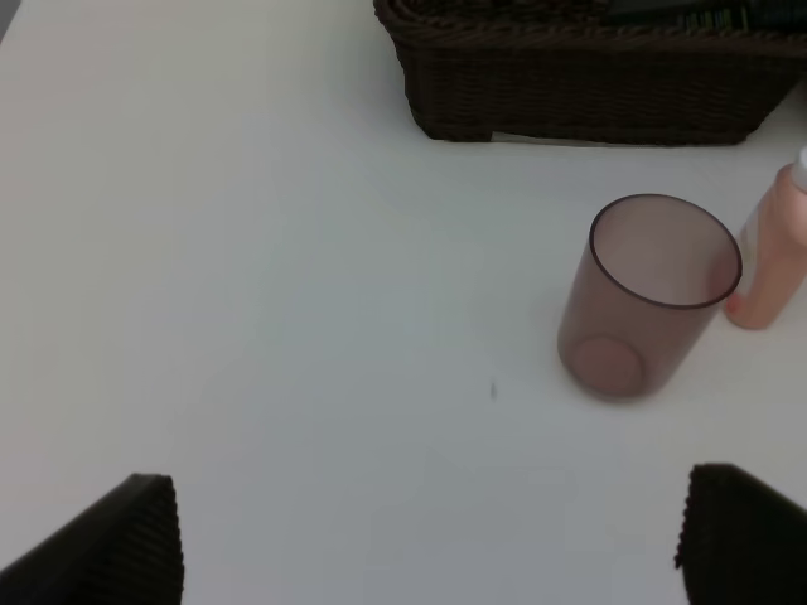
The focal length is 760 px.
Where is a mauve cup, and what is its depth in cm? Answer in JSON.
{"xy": [660, 264], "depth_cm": 41.2}
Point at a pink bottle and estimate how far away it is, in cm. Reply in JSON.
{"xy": [772, 240], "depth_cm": 42.6}
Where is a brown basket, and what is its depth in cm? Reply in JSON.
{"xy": [531, 68], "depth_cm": 48.8}
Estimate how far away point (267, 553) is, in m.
0.374
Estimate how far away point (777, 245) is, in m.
0.424
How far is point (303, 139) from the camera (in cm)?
56.2
